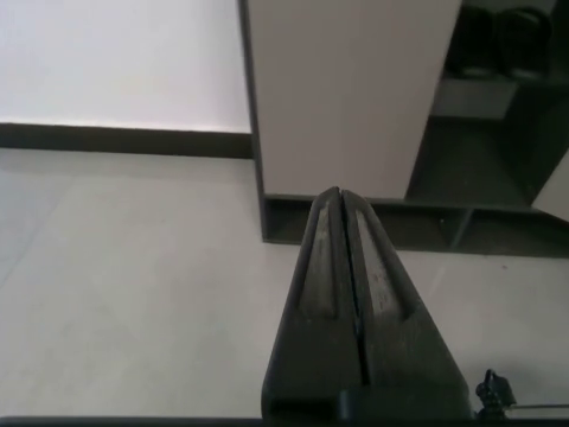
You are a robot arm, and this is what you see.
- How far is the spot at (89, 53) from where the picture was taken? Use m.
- Roughly 0.603 m
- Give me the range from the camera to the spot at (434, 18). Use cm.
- Roughly 33.5 cm
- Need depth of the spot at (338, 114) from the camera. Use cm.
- Roughly 41.0 cm
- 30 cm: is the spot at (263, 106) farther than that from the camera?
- Yes
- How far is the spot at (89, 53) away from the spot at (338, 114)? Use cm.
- Roughly 42.5 cm
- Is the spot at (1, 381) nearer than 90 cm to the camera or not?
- Yes
